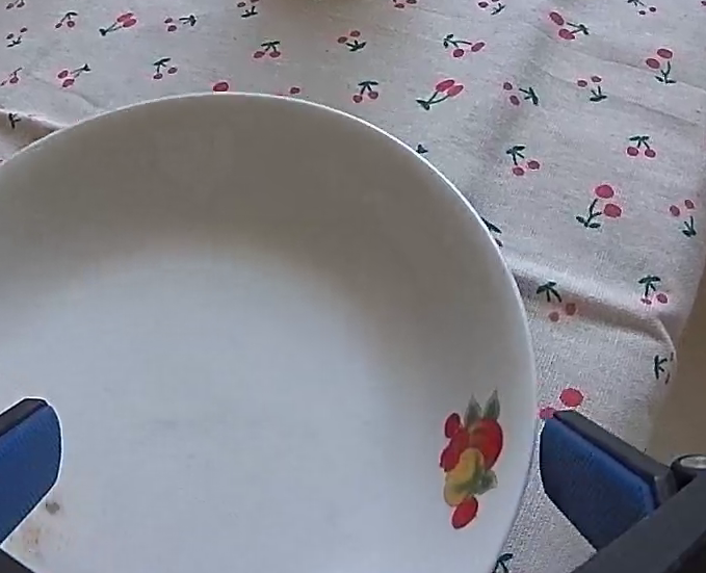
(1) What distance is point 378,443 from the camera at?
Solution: Approximately 174 millimeters.
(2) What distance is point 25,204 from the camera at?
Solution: Approximately 209 millimeters.
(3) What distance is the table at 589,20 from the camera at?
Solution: Approximately 293 millimeters.
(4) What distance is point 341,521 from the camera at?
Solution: Approximately 165 millimeters.
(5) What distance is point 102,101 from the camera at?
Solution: Approximately 296 millimeters.
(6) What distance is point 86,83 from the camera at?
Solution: Approximately 303 millimeters.
